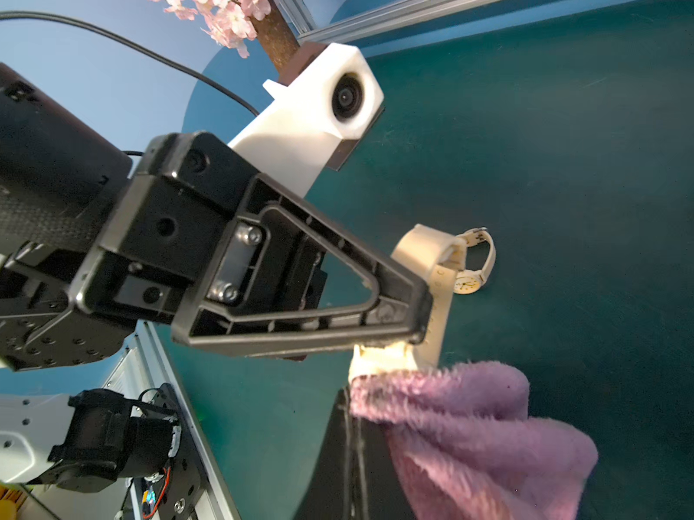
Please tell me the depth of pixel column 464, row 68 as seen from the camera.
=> 18.9 in
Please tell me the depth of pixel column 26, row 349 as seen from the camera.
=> 7.1 in
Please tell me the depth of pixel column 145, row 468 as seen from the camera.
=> 15.5 in
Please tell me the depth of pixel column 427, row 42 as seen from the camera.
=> 22.5 in
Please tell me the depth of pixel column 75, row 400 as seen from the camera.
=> 13.8 in
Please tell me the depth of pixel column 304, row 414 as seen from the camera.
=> 13.7 in
